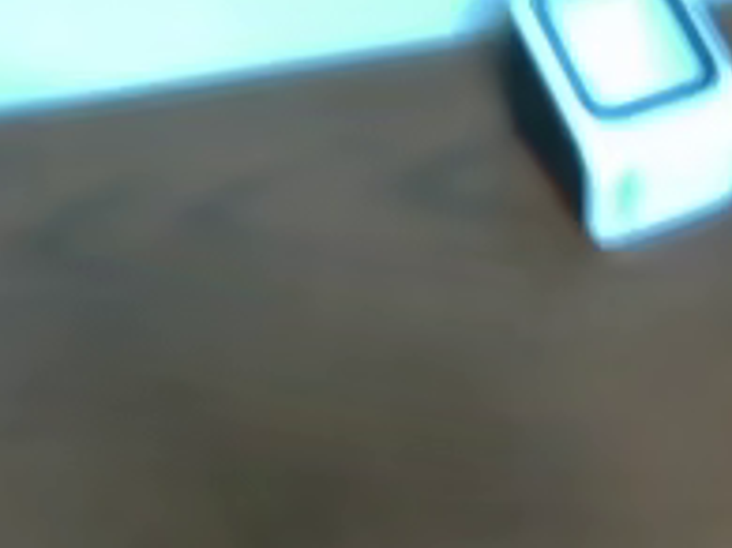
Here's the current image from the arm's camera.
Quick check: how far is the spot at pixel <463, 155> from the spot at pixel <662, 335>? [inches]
5.6 inches
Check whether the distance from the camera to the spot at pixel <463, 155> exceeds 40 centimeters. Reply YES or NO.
YES
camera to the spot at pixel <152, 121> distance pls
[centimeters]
66.8 centimeters
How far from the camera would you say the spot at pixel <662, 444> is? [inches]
21.6 inches
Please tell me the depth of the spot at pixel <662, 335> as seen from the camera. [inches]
22.9 inches
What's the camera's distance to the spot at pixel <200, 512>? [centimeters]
53.0 centimeters
